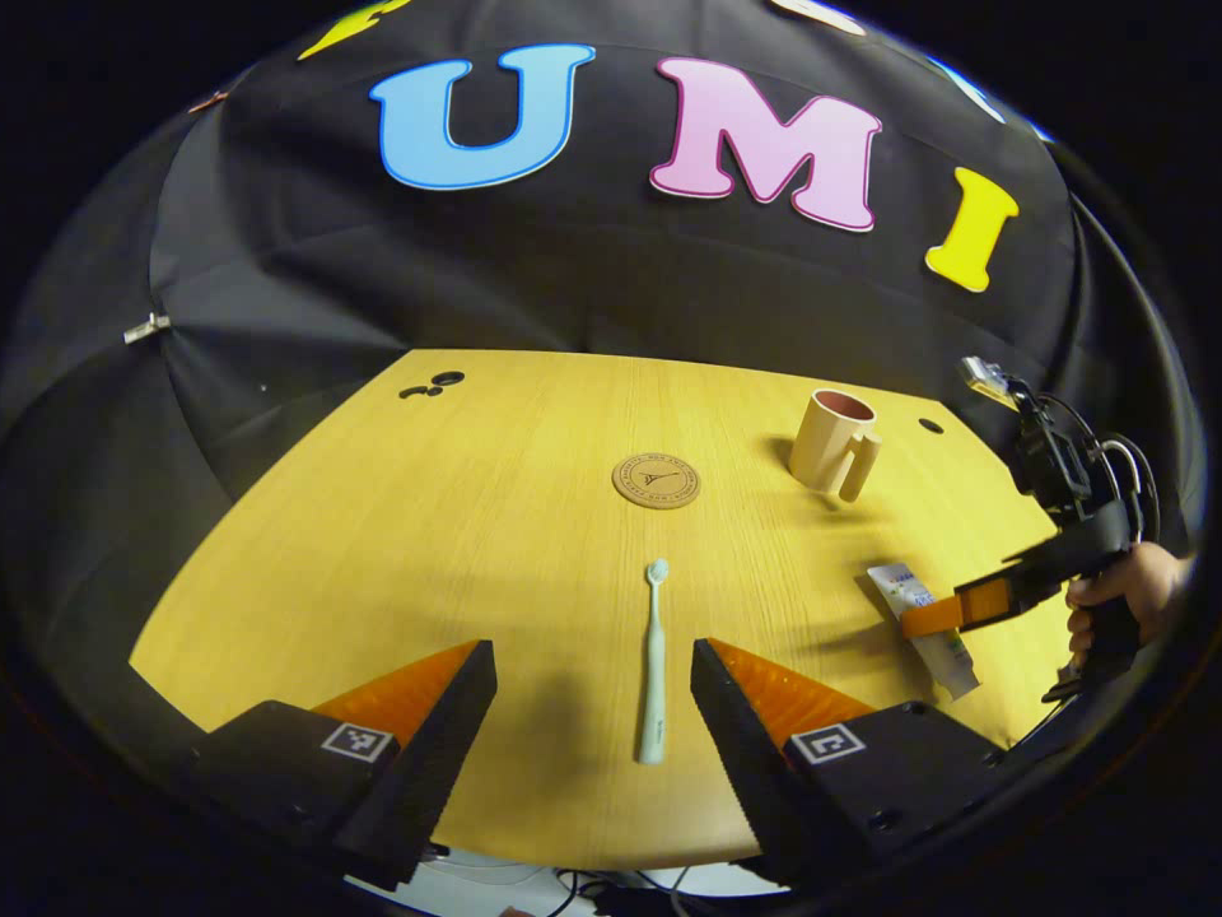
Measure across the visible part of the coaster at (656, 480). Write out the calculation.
True span ~ 8.9 cm
Edge pixels: (612, 481), (699, 481)
Span in pixels = 699 - 612 = 87 px
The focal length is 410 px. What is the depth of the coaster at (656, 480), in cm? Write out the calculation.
Distance from the camera = focal length * true span / span in pixels = 410 * 8.9 / 87 = 41.9 cm
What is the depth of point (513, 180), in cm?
43.2
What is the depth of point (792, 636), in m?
0.251
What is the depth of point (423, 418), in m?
0.488
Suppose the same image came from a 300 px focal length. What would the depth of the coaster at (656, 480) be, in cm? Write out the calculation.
Distance from the camera = focal length * true span / span in pixels = 300 * 8.9 / 87 = 30.7 cm
